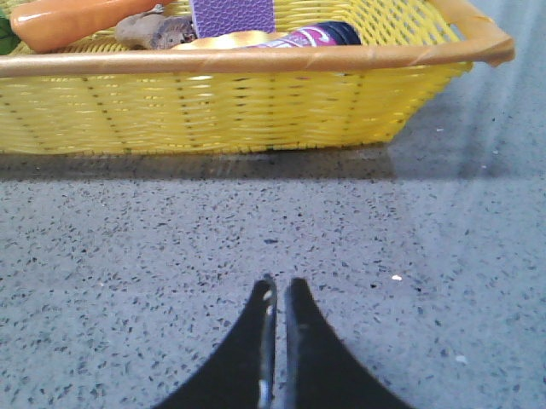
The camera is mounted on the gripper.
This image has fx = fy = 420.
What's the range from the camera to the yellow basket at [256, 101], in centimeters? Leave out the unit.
19.8
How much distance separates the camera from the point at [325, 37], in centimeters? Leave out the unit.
23.9
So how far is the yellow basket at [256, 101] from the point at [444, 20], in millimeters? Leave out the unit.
102
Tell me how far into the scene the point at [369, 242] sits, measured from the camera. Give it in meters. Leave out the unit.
0.191
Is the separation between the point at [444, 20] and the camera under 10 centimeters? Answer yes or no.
no
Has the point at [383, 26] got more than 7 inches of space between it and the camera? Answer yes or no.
yes
